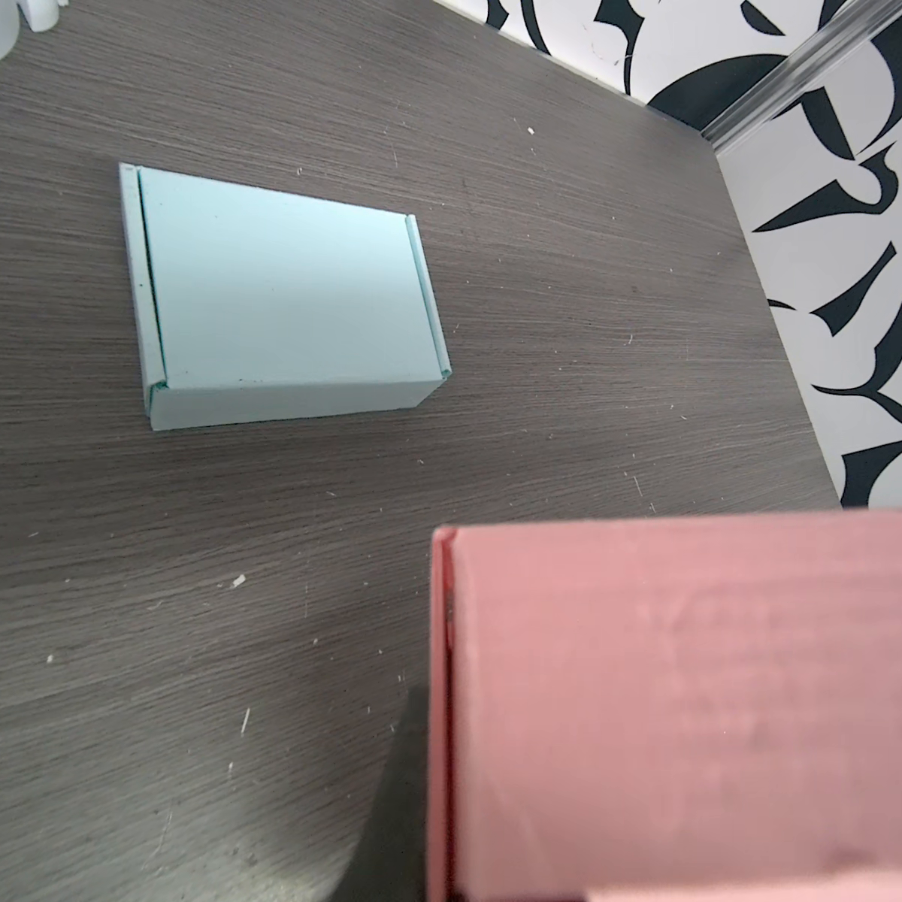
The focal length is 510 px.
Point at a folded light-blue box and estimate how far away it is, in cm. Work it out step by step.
Pixel: (280, 298)
Opposite edges: (133, 298), (429, 272)
Span in the image = sqrt((429 - 133)^2 + (298 - 272)^2) = 297 px
Actual span: about 15.6 cm
Depth = focal length * actual span / span in the image = 510 * 15.6 / 297 = 26.8 cm
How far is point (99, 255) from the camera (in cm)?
24.9
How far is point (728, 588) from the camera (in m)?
0.068
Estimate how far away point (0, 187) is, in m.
0.234
